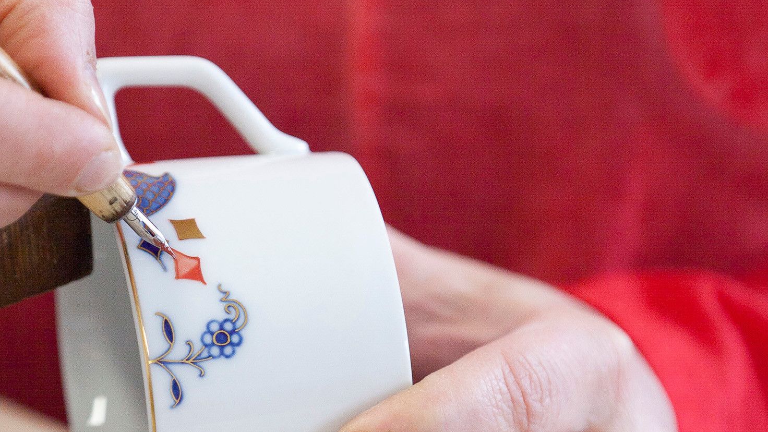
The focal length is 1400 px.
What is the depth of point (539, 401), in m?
0.256
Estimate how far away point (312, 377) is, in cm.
23.4
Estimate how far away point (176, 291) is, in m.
0.233
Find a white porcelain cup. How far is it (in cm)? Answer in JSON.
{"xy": [230, 349], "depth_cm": 23.1}
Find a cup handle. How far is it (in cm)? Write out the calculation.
Pixel: (203, 85)
Edges: (97, 59), (307, 145)
Size in the image = sqrt((307 - 97)**2 + (145 - 59)**2) = 227 px
Actual size ~ 4.3 cm
Distance from the camera = focal length * actual size / size in the image = 1400 * 4.3 / 227 = 26.5 cm
